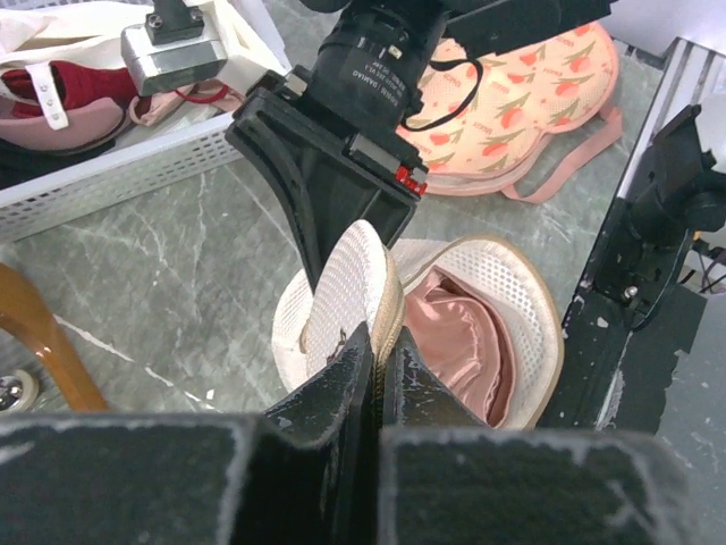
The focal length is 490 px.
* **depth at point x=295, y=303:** 15.6 inches
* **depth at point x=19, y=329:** 15.7 inches
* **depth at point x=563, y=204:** 20.1 inches
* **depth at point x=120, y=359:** 17.9 inches
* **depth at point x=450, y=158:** 19.8 inches
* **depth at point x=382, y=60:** 10.0 inches
